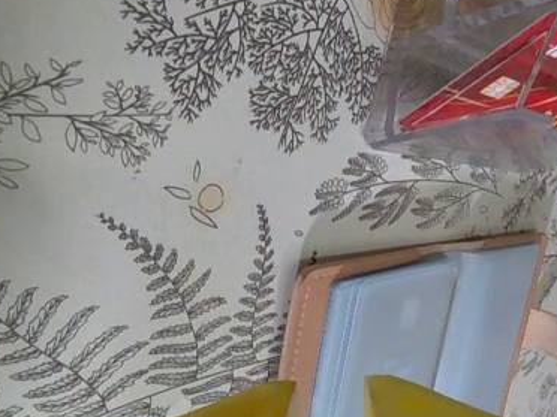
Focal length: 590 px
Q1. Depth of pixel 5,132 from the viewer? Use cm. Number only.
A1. 11.2

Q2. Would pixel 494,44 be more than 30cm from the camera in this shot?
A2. no

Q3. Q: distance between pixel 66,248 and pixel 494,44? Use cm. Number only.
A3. 11.8

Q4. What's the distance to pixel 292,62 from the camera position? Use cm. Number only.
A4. 15.0

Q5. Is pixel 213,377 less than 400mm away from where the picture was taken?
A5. yes

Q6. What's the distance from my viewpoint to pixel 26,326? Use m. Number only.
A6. 0.125

